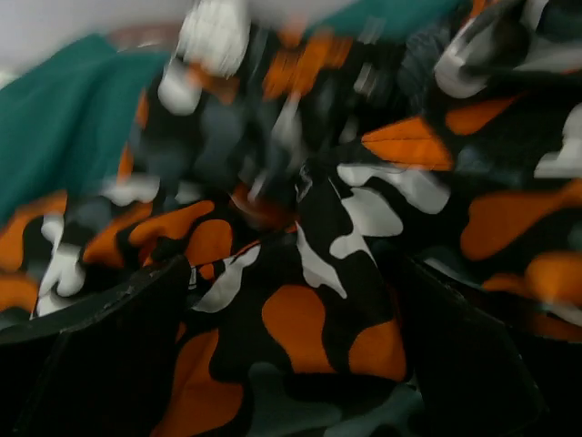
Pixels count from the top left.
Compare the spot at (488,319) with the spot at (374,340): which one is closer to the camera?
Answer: spot at (488,319)
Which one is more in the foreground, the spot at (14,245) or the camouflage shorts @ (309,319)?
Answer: camouflage shorts @ (309,319)
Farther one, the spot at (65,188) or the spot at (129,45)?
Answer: spot at (129,45)
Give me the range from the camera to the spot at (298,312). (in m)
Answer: 0.120
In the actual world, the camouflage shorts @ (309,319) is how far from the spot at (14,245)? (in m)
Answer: 0.179
